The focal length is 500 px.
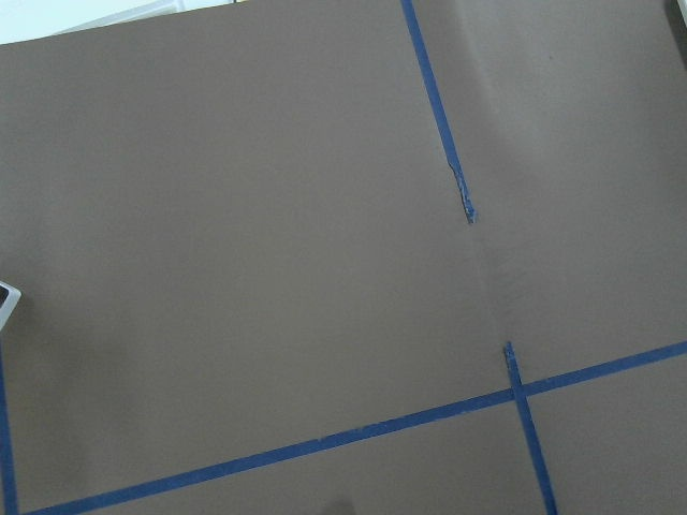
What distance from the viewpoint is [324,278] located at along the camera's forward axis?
419 mm

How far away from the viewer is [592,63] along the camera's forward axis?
1.551 ft

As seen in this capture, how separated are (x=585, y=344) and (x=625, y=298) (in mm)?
55

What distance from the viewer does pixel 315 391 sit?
1.316ft

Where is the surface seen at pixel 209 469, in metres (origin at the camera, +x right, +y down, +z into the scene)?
(-0.104, 0.161, 0.385)

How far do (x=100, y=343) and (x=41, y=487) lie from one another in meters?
0.113

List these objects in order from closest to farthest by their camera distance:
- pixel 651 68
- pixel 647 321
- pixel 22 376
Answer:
pixel 22 376, pixel 647 321, pixel 651 68

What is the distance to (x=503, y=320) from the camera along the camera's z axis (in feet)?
1.380

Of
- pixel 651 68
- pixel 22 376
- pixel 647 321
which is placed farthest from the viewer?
pixel 651 68

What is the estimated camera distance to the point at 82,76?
44.2cm

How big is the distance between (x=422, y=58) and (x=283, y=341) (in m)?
0.287

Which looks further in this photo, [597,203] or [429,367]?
[597,203]

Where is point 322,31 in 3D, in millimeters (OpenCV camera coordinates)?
(-20, -213, 464)

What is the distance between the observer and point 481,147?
45.0 centimetres

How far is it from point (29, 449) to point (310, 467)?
0.708 feet

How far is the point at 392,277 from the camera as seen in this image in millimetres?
423

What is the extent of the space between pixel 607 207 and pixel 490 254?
117 mm

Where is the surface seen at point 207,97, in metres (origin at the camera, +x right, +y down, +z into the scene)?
(-0.121, -0.146, 0.445)

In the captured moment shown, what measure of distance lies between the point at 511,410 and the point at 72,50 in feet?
1.613

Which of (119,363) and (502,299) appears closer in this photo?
(119,363)

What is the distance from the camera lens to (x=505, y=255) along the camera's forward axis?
0.432 metres

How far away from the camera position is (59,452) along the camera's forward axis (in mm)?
381

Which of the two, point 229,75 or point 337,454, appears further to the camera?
point 229,75
